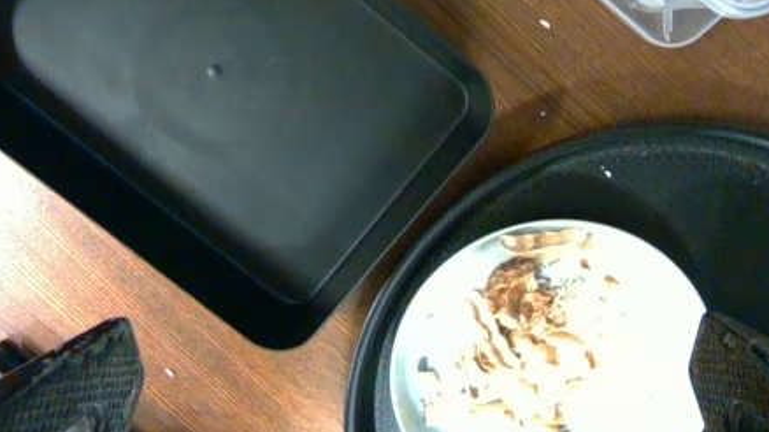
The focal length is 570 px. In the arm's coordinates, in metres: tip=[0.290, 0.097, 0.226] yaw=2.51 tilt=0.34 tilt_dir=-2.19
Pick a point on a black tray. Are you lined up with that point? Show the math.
Black tray: pixel (129, 20)
Going straight down, the gripper lands at: (420, 157)
Error right in the picture ≈ -0.166 m
Error up in the picture ≈ 0.078 m
Picture right, in the arm's axes = (cos(yaw), sin(yaw)) = (cos(2.51), sin(2.51)) = (-0.807, 0.590)
Picture up, in the arm's axes = (-sin(yaw), cos(yaw)) = (-0.590, -0.807)
Move = error right × picture right + error up × picture up = -0.166 × (-0.807, 0.590) + 0.078 × (-0.590, -0.807) = (0.088, -0.161) m
New position = tip + move = (0.290, 0.097) + (0.088, -0.161) = (0.378, -0.064) m
Distance to move = √(0.088² + (-0.161)²) = 0.183 m
Lined up (within 0.02 m)? 0.183 ≥ 0.02, so no
